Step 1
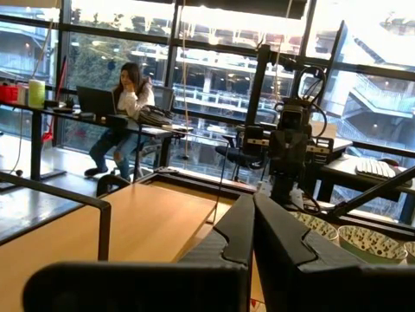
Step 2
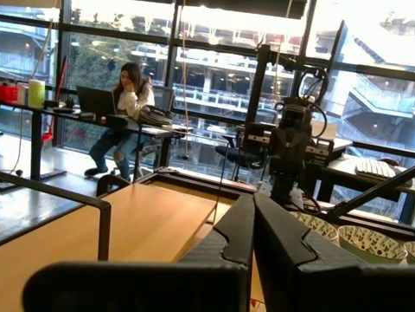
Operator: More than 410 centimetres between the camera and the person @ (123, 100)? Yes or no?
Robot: no
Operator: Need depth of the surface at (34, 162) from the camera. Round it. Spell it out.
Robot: two hundred sixty-eight centimetres
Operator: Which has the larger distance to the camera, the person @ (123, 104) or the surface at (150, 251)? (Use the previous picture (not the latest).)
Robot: the person @ (123, 104)
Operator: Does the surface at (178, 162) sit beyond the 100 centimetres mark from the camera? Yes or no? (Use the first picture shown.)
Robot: yes
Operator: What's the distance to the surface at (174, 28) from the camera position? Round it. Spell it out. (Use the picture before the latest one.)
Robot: three hundred nineteen centimetres
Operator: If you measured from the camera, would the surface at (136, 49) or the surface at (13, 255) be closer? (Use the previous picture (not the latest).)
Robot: the surface at (13, 255)
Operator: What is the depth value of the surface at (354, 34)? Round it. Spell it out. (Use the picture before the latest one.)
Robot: two hundred seventy-six centimetres
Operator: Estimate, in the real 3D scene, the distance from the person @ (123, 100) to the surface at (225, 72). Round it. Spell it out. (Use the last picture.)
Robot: one hundred twenty-nine centimetres
